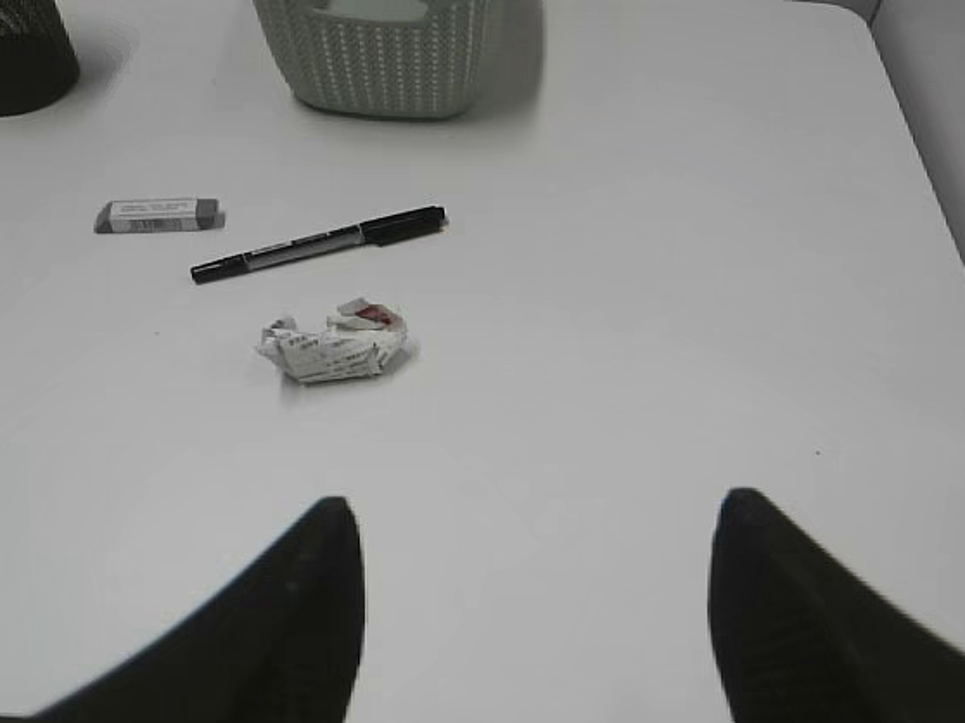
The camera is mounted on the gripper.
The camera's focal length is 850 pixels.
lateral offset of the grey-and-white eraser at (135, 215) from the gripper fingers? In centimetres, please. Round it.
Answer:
Left by 21 centimetres.
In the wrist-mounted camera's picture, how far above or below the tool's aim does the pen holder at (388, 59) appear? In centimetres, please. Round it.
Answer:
Up by 4 centimetres.
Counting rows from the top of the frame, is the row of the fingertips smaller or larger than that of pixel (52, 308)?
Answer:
Larger.
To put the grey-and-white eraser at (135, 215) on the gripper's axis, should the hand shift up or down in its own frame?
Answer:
Down.
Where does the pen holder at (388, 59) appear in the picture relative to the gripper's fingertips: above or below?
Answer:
Above.
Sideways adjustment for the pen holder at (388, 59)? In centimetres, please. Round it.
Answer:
Left by 8 centimetres.
